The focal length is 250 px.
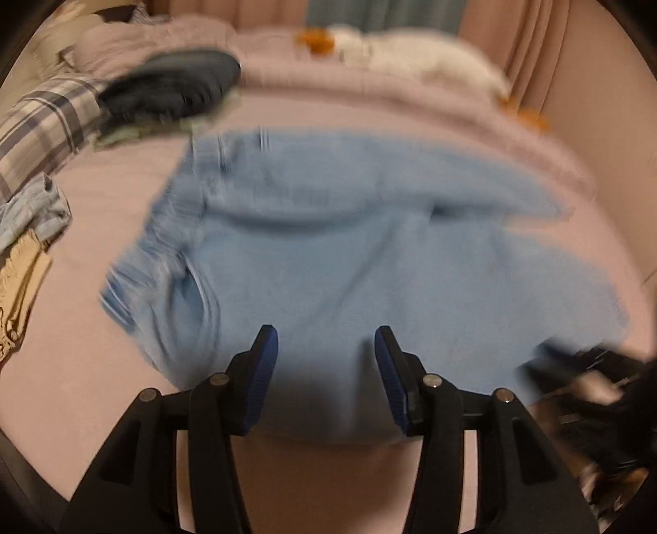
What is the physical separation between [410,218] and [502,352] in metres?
0.117

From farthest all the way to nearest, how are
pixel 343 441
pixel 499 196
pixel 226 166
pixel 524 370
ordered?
pixel 499 196 > pixel 226 166 > pixel 524 370 > pixel 343 441

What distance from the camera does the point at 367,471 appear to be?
88 millimetres

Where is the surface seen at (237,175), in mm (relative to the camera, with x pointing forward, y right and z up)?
(194, -76, 80)

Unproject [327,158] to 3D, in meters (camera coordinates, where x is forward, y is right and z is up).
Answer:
(0.234, -0.001, 0.110)

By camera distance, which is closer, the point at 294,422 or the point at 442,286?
the point at 294,422

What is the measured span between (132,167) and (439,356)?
13.12 inches

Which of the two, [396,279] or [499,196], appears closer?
[396,279]

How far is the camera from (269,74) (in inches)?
13.79

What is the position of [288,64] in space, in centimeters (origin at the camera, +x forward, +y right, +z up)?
(36.1, -7.6, 39.0)

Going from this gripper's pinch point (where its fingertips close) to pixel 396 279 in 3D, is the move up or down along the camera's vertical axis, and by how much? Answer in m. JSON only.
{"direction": "up", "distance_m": 0.030}

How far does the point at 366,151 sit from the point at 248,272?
0.201 m

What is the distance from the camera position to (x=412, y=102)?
0.395 m

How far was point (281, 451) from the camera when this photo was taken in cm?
9.0

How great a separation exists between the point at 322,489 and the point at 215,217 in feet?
0.583

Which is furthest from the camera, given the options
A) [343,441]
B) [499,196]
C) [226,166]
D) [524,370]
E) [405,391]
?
[499,196]

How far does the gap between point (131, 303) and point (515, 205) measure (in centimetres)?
41.4

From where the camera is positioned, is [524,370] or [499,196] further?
[499,196]

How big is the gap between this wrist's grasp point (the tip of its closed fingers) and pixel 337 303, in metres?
0.020

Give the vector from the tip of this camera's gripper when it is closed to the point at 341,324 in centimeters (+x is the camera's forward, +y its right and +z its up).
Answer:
(0.1, 0.7, 0.7)

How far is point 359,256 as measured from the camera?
0.528 ft

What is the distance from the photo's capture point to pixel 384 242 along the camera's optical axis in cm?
16.9

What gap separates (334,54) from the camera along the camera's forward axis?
479 millimetres

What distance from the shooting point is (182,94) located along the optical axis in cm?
21.3

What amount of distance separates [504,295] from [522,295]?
0.026 metres

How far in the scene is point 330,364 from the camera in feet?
0.389

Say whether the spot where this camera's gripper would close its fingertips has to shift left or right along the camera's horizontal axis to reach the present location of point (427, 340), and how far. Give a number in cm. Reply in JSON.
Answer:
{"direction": "right", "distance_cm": 5.6}
